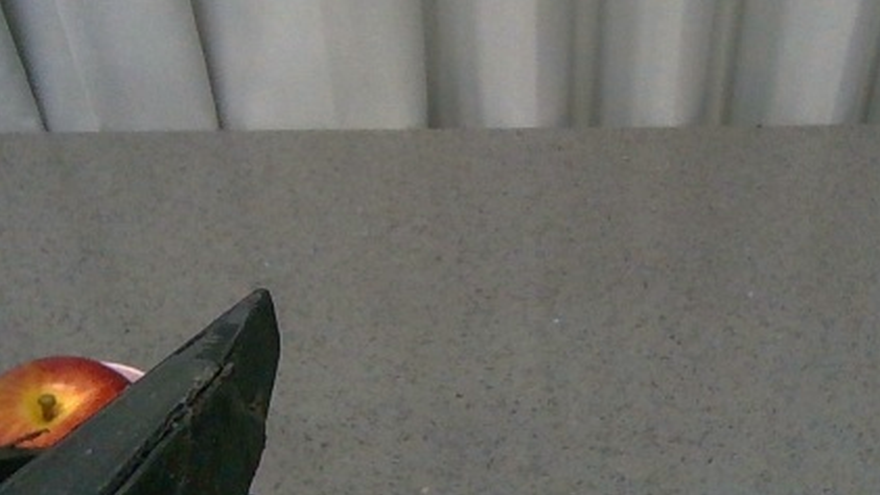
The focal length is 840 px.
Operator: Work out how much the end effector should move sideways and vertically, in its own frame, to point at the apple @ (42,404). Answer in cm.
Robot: left: 21.3 centimeters / down: 20.3 centimeters
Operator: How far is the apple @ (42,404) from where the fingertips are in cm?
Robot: 33.6 centimeters
